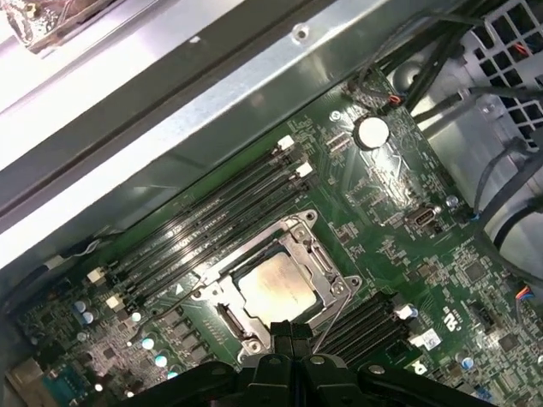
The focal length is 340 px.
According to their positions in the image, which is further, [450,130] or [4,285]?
[450,130]

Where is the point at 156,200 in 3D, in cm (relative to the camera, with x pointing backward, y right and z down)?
(-22.2, -7.6, -0.2)

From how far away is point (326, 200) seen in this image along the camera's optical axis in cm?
23.6

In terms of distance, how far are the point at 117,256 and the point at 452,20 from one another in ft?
0.88

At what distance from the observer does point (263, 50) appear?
83 millimetres

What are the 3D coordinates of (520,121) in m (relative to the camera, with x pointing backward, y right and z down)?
(-0.240, 0.177, -0.059)

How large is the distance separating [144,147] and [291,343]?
3.82 inches

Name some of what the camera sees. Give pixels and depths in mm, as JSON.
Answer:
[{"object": "cpu", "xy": [275, 290], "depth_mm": 229}]

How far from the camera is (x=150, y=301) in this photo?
0.23 meters

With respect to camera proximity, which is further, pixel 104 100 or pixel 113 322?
pixel 113 322

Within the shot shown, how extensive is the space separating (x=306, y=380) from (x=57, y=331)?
208 millimetres

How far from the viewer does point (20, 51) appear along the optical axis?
244 mm

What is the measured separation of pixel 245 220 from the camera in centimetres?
23.3

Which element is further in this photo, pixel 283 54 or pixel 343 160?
pixel 343 160

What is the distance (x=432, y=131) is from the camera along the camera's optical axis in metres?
0.25

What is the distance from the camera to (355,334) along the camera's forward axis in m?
0.24

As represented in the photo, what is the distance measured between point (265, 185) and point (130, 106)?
0.15 meters

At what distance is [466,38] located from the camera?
237 mm
